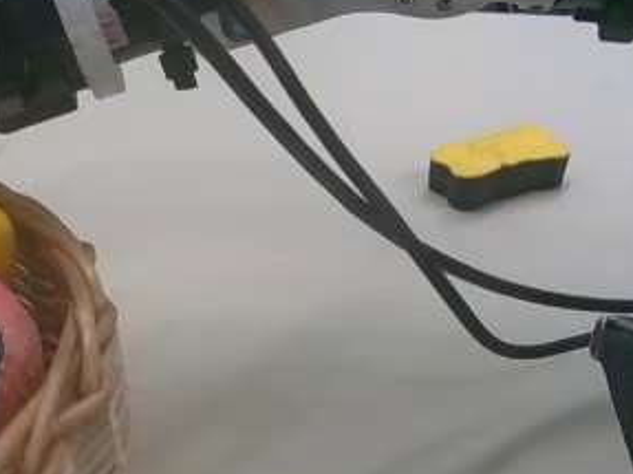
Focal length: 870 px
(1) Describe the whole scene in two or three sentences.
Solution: A pale, plain surface fills most of the view, with a two-toned sponge-like block lying on it towards the right. Part of a woven basket holding rounded, fruit-like items is at the left edge. Robot hardware runs across the top, and two cables cross in front of the surface.
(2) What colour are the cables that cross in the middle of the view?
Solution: The cables are black.
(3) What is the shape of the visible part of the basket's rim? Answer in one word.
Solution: Curved
(4) What depth would a depth sensor at the camera report for the small yellow block @ (501, 164) (inches)? Return JSON.
Solution: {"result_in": 18}
